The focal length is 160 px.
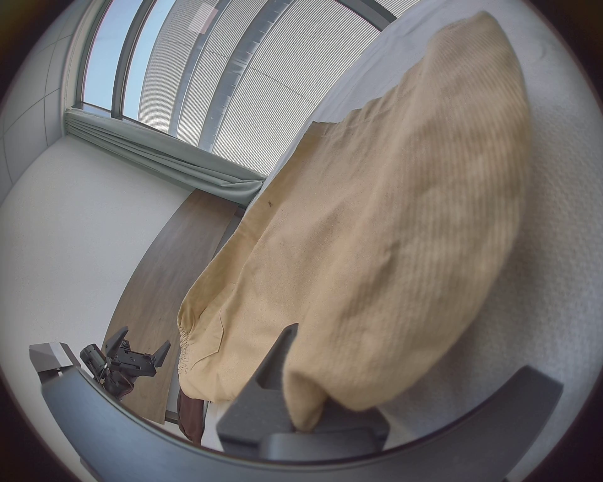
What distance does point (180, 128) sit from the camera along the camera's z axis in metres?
0.877

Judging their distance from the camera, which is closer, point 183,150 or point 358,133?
point 358,133

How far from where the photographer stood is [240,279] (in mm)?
198

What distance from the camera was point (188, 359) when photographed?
0.241 metres

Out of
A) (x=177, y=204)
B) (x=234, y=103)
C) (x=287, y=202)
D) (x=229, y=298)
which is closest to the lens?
(x=229, y=298)

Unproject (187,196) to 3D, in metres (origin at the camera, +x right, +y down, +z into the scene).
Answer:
(-0.902, -0.361, 1.110)

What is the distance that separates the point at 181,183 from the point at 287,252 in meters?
1.406

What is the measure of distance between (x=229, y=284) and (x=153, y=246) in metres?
0.928

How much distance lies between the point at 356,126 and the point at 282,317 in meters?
0.216

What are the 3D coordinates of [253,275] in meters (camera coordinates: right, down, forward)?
(-0.055, 0.040, 0.182)

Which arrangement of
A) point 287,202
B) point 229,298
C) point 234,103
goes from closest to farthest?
1. point 229,298
2. point 287,202
3. point 234,103

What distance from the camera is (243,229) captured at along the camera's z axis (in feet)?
0.807

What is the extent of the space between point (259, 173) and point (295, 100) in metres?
0.559

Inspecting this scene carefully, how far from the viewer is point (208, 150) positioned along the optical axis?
995 mm

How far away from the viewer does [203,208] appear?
109.8cm

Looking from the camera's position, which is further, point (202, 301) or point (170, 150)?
point (170, 150)

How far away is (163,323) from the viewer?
1.987ft

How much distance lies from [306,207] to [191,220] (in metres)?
1.124

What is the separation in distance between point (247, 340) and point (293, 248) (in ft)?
0.376

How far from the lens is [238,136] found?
958 mm

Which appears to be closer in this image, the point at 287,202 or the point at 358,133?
the point at 358,133

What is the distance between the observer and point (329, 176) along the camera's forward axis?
17.1 cm

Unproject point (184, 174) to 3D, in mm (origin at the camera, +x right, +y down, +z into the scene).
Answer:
(-858, -498, 995)
